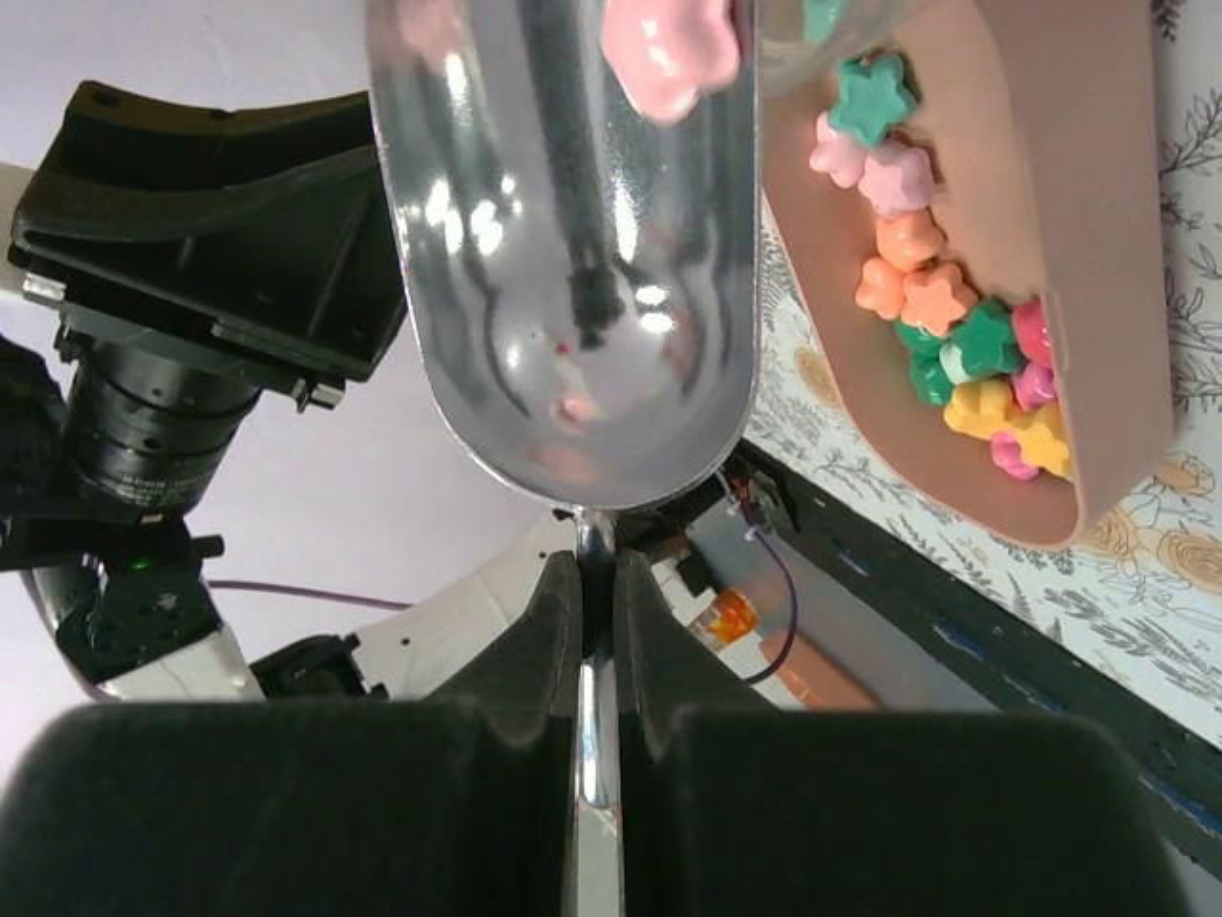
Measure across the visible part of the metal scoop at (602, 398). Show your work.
True size ≈ 5.2 cm
Edge pixels: (438, 404), (751, 394)
Size in the image = √((751 - 438)² + (404 - 394)²) = 313 px
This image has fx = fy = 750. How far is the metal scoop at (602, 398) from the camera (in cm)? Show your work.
Distance from the camera = focal length × true size / size in the image = 750 × 5.2 / 313 = 12.5 cm
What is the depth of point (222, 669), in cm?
39.6
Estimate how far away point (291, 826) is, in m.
0.031
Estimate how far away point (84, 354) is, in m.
0.246
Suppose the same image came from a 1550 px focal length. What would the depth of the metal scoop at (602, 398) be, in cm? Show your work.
Distance from the camera = focal length × true size / size in the image = 1550 × 5.2 / 313 = 25.8 cm
